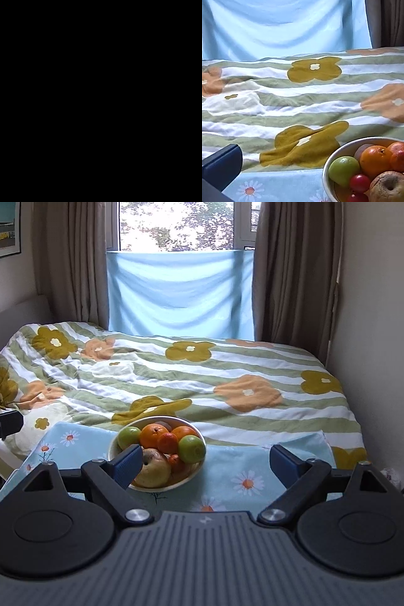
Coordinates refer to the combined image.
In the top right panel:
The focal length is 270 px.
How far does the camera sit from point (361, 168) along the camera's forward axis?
428 millimetres

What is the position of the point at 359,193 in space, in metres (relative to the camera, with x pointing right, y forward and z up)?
(0.089, 0.402, -0.150)

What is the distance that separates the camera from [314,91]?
1113 millimetres

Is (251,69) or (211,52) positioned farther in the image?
(211,52)

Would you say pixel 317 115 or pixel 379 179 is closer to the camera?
pixel 379 179

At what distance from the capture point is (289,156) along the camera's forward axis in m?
0.78

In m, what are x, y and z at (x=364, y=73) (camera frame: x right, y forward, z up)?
(0.279, 1.188, 0.123)

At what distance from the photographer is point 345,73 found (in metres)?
1.19

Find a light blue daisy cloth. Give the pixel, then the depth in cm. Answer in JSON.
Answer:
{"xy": [281, 195], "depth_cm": 45.8}

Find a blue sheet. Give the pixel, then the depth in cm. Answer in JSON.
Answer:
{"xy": [281, 14], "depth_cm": 159.9}

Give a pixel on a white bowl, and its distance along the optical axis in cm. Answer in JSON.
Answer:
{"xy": [331, 190], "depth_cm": 42.4}

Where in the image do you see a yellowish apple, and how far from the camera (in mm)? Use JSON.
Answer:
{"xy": [392, 192], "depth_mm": 356}

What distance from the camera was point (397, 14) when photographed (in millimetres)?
1449

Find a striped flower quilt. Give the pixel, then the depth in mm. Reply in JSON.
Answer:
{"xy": [295, 99], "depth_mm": 1081}

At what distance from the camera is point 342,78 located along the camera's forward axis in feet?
3.85

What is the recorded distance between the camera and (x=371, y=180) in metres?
0.42

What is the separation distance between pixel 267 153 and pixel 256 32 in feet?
3.41

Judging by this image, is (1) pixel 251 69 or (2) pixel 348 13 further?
(2) pixel 348 13

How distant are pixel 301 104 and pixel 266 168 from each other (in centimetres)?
37.0

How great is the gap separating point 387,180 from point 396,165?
0.04 m

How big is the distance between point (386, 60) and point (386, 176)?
990 millimetres

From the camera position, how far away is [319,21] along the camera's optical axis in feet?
5.34
